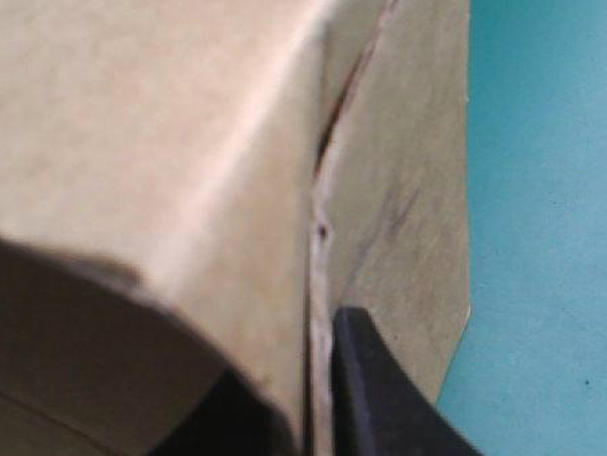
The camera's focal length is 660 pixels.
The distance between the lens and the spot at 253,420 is 8 cm.
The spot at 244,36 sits 9 cm from the camera.
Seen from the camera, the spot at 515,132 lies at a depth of 29 cm.
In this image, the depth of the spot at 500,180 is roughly 28 cm.
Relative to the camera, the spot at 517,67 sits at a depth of 31 cm.
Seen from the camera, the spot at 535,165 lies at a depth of 28 cm.
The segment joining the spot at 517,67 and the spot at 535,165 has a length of 6 cm.
